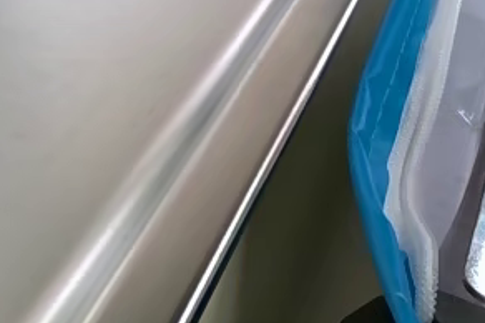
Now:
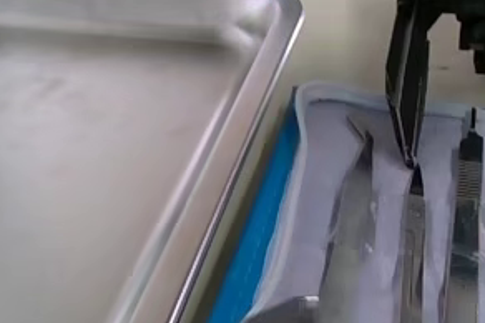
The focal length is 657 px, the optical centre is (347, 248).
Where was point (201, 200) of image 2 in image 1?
[301, 23]
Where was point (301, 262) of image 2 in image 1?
[439, 148]
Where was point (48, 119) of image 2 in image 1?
out of view
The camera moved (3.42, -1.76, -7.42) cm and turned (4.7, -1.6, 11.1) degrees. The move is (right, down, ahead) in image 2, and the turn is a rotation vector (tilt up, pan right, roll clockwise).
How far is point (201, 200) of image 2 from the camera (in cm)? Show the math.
In image 1: (301, 23)
Lens distortion: small
Corrected for the turn = (301, 23) rotated by (-4.7, 1.6, -11.1) degrees = (284, 93)
Parallax in y = 93 - 200 = -107 px
Pixels from centre = 93 - 248 = -155 px
Depth = (focal length × move down - pixels from centre × move ahead) / parallax = (657 × (-1.76) - (-155) × (-7.42)) / (-107) = (-1156.32 - 1150.1) / (-107) = -2306.42 / (-107) = 21.6 cm
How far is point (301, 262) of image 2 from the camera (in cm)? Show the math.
In image 1: (439, 148)
Lens distortion: small
Corrected for the turn = (439, 148) rotated by (-4.7, 1.6, -11.1) degrees = (441, 185)
Parallax in x = 441 - 301 = 140 px
Pixels from centre = 441 - 347 = 94 px
Depth = (focal length × move right - pixels from centre × move ahead) / parallax = (657 × 3.42 - 94 × (-7.42)) / 140 = (2246.94 - (-697.48)) / 140 = 2944.42 / 140 = 21.0 cm
